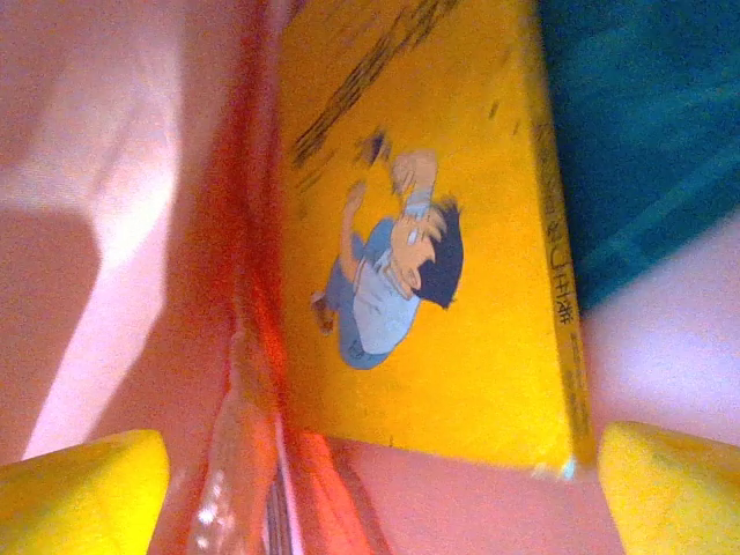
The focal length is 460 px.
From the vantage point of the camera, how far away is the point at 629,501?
0.083 m

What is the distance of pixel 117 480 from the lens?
78 mm

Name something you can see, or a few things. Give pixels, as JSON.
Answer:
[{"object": "yellow book", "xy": [439, 231]}]

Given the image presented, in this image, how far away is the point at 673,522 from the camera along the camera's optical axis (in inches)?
2.83

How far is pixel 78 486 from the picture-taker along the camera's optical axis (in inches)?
2.72

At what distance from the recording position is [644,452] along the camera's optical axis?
0.078m

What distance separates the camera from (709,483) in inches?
2.57

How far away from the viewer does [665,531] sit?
74 mm

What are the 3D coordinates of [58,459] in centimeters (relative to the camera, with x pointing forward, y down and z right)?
(7.7, 3.0, -5.3)

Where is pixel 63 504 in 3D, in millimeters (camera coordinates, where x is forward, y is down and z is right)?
(66, 32, -44)

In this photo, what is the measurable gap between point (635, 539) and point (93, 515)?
0.093 meters

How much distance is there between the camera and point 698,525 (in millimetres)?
66
